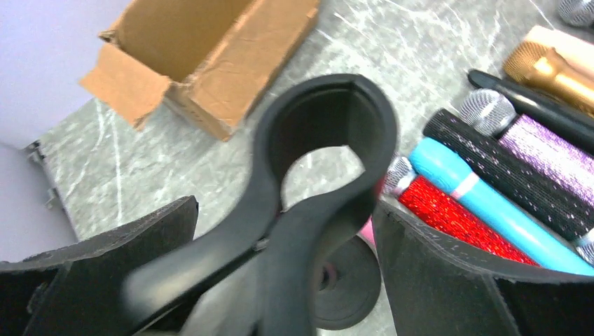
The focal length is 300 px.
For point <410, 146> and point <478, 216>, how much farther from the camera is the first? Roughly 0.063m
For point <485, 185> and point <92, 288>, how much farther from the camera is the first? Roughly 0.247m
For point <398, 66> and point <467, 152>, how much farther from the camera is the first? Roughly 0.088m
Could you tell me how far apart point <485, 185> and point <92, 288> really are? Roughly 0.353m
Along the viewing direction, how far away is point <353, 301>? Roughly 0.328m
Point <478, 216> and point <398, 66>: distance? Roughly 0.227m
So how far is point <467, 152> from point <410, 146>? Roughly 0.067m
